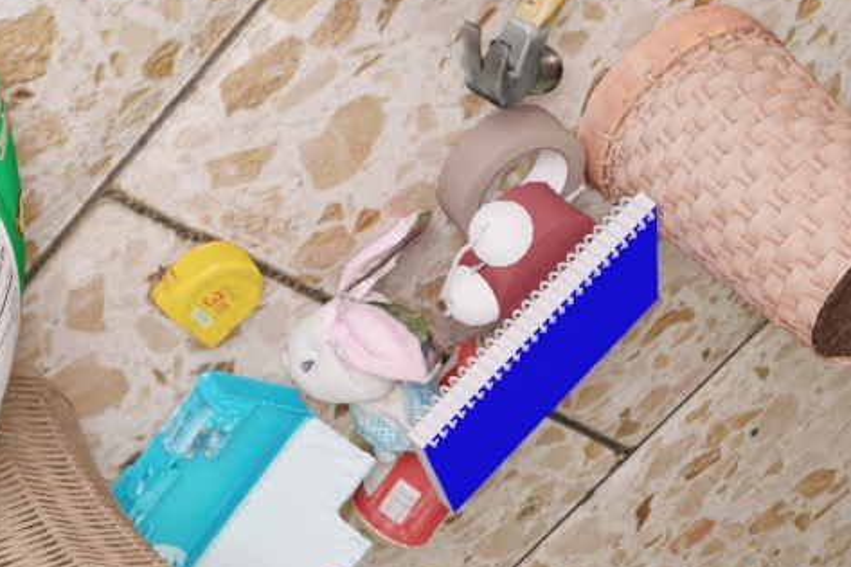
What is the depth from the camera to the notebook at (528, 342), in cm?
107.3
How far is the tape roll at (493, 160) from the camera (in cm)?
106.3
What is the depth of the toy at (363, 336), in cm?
109.0
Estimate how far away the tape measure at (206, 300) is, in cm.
99.9
